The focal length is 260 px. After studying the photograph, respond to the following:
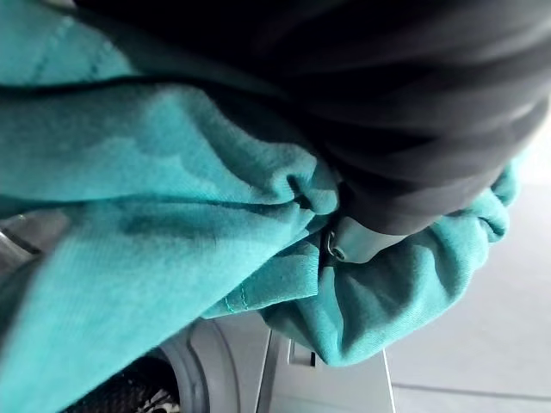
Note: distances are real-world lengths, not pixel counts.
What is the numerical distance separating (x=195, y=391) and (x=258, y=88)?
1.106ft

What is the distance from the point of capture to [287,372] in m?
0.277

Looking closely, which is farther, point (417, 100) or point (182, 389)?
point (182, 389)

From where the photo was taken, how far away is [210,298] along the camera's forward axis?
83 mm

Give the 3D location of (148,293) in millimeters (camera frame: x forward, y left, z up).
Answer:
(61, 31, -19)

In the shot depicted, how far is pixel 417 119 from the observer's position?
6.0cm

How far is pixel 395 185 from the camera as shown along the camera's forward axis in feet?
0.255

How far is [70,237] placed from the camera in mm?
53

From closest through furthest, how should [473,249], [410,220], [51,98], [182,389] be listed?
[51,98] < [410,220] < [473,249] < [182,389]

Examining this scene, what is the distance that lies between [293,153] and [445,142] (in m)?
0.037

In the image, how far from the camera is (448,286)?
0.107 m

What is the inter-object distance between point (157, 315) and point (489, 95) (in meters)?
0.086

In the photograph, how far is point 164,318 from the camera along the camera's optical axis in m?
0.069

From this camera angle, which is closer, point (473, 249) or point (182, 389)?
point (473, 249)

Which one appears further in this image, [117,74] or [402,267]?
[402,267]

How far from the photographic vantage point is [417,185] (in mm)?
74

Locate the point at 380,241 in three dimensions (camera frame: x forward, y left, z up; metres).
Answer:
(0.086, -0.033, -0.009)

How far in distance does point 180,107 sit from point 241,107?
0.57 inches

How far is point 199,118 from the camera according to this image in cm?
6.0

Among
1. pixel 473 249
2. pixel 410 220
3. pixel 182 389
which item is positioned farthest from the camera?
pixel 182 389

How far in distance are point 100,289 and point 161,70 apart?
4.8 centimetres

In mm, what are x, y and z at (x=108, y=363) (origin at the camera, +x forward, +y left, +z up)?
(61, 41, -35)
